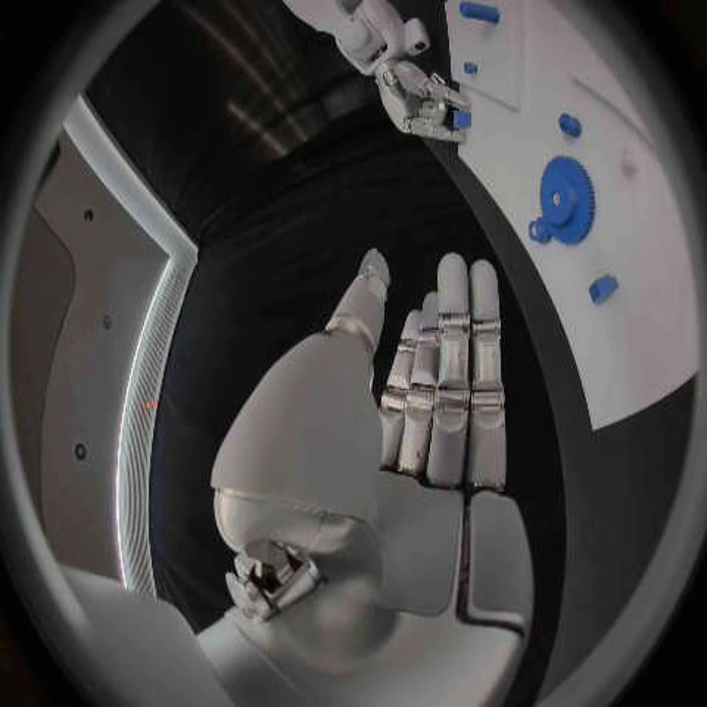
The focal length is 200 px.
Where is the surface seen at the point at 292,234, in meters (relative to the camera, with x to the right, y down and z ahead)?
(-0.349, -0.524, 1.007)

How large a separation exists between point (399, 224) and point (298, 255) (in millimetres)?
495

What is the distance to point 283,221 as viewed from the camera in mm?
1083

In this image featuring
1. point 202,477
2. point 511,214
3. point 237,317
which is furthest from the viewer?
point 237,317

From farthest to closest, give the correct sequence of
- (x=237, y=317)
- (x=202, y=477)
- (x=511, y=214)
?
(x=237, y=317) → (x=202, y=477) → (x=511, y=214)

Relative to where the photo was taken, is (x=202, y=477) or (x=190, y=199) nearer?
(x=202, y=477)

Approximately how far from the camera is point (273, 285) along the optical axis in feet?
2.985

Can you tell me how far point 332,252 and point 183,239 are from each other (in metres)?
1.351

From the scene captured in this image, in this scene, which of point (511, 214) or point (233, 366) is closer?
point (511, 214)

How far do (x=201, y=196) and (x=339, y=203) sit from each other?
1.059m

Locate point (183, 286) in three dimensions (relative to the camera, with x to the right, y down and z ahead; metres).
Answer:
(-1.278, -0.401, 1.141)

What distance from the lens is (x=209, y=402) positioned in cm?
77.3

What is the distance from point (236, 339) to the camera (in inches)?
33.63

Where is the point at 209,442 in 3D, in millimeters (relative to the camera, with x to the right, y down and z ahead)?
(-630, 305, 706)

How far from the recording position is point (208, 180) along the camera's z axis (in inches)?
38.04

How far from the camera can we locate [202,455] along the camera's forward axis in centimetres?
69.3

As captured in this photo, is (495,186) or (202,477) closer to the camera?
(495,186)

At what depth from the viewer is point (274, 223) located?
1.109m

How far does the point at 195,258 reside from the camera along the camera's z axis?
4.140ft

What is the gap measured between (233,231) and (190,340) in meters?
0.734

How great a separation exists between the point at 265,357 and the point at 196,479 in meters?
0.561

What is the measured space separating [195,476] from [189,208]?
1470 mm

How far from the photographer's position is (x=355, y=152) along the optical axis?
1.111m
